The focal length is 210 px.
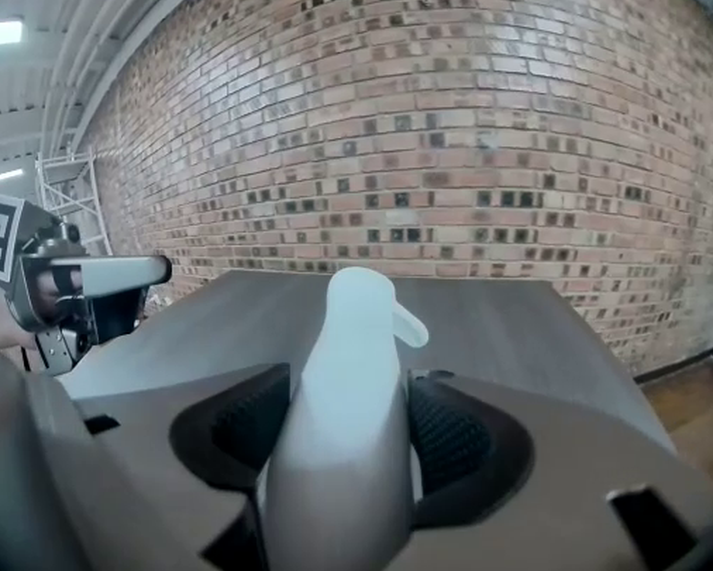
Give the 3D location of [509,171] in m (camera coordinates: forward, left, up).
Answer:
(0.519, -0.477, 0.337)

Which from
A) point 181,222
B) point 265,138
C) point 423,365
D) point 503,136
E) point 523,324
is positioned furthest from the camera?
point 181,222

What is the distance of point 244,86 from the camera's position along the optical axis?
563 mm

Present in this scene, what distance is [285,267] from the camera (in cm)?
89.3

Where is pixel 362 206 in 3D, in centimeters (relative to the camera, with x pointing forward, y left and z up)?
(69.1, -2.3, 26.9)

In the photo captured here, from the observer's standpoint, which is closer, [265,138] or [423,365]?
[423,365]

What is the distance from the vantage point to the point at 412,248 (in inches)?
28.19

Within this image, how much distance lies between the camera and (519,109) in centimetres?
42.0

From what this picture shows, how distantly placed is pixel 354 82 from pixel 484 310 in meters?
0.773

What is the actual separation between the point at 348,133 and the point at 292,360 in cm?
67.6

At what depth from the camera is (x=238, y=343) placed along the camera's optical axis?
0.433 metres

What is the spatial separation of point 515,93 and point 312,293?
2.880 feet

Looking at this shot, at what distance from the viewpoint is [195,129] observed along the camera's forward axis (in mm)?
689

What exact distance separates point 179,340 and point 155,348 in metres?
0.067

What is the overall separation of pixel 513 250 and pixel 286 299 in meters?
0.750

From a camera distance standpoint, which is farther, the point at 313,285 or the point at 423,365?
the point at 313,285

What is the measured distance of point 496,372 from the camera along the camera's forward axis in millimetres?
318

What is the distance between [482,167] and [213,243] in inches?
47.97

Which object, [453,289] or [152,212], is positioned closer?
[453,289]

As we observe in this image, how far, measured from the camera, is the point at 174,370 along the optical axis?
347 millimetres

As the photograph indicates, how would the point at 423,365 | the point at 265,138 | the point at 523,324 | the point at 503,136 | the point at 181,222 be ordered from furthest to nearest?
1. the point at 181,222
2. the point at 265,138
3. the point at 503,136
4. the point at 523,324
5. the point at 423,365

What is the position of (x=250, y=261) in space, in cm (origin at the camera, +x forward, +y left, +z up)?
(93.6, 50.7, 10.7)

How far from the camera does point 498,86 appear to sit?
40.5 centimetres
